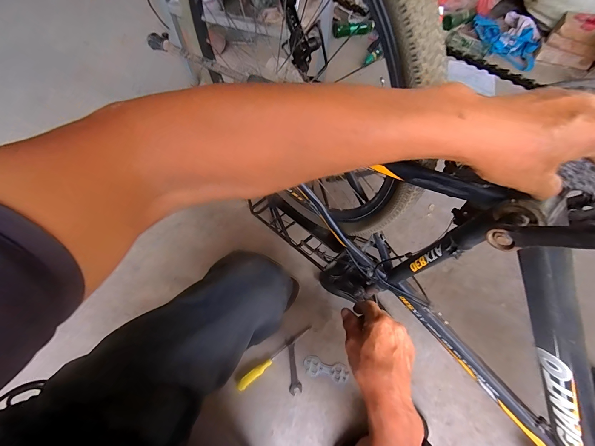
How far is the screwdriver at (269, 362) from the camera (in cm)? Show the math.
Opposite edges: (237, 389), (309, 325)
True size parallel to the image plane ~ 27.2 cm
Size in the image = sqrt((309 - 237)**2 + (389 - 325)**2) = 96 px
Focal length ~ 280 px
Depth = focal length * true size / size in the image = 280 * 27.2 / 96 = 79.3 cm
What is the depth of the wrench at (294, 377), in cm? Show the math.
Opposite edges: (293, 341), (295, 394)
True size parallel to the image plane ~ 15.1 cm
Size in the image = sqrt((295 - 293)**2 + (394 - 341)**2) = 53 px
Depth = focal length * true size / size in the image = 280 * 15.1 / 53 = 79.8 cm
